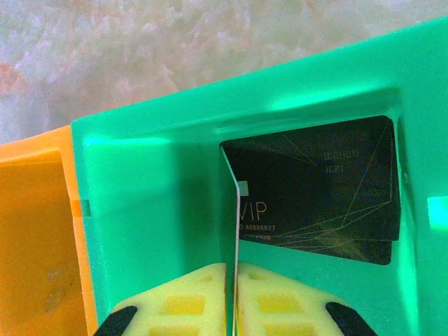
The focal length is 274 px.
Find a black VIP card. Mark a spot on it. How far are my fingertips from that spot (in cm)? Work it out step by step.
Where the fingertips would meet: at (231, 275), depth ≈ 9.3 cm
Black VIP card: at (329, 189), depth ≈ 12.7 cm
Forward = object depth − fingertip depth = 12.7 − 9.3 = 3.4 cm
Right of the fingertips ≈ 4.7 cm
Down from the fingertips ≈ -2.6 cm
Straight-line distance = √(forward² + right² + down²) = √(3.4² + 4.7² + (-2.6)²) = 6.4 cm
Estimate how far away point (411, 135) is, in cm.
5.1
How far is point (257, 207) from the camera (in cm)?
14.8
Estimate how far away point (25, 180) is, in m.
0.187
